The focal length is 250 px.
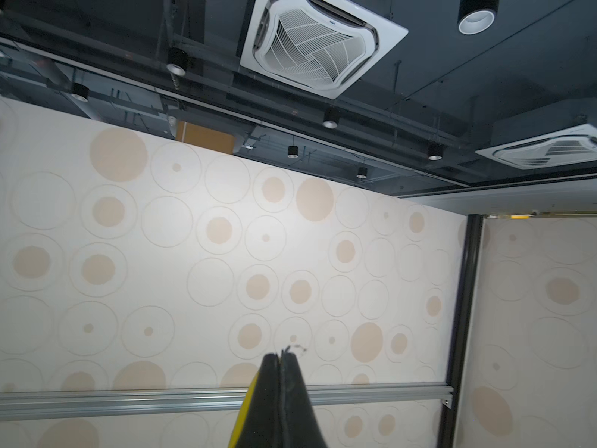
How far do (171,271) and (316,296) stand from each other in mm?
357

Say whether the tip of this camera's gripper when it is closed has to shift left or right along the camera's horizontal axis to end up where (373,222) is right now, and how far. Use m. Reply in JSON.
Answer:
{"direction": "right", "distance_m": 0.213}

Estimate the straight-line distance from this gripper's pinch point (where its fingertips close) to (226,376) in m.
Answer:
0.585

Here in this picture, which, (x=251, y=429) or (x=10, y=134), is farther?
(x=10, y=134)

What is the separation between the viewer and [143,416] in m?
0.516

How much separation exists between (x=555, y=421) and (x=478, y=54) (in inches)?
108.94

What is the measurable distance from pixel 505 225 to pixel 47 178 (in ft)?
3.703

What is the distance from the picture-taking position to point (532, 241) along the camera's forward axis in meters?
0.711

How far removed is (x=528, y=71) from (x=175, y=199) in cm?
335.9

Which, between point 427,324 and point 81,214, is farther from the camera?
point 427,324

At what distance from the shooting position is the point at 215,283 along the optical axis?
1.850 feet

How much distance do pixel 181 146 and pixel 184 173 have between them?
0.055 m

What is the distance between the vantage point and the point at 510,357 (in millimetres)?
711

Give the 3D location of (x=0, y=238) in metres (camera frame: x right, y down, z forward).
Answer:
(-0.552, 0.024, 0.419)

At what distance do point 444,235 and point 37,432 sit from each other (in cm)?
107.9

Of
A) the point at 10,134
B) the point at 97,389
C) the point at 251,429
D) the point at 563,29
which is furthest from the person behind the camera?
the point at 563,29

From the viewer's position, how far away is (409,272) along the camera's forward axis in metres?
0.768

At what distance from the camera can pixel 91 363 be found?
1.562 feet

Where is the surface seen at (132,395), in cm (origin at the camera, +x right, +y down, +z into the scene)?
(-34.3, 33.2, 48.9)

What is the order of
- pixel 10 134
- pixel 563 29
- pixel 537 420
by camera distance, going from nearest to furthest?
pixel 10 134
pixel 537 420
pixel 563 29

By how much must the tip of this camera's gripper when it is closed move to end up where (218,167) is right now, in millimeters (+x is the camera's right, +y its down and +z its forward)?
(-177, -172, 465)

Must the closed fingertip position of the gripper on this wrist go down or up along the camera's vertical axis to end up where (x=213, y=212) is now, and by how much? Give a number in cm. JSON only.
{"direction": "up", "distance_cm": 7.5}

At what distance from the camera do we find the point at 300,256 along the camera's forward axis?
2.097ft

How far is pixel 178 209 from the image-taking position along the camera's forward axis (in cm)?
53.1

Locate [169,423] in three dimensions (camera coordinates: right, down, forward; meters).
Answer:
(-0.290, 0.418, 0.537)

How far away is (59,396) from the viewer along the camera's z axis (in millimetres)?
446

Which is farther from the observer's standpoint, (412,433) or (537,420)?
(412,433)
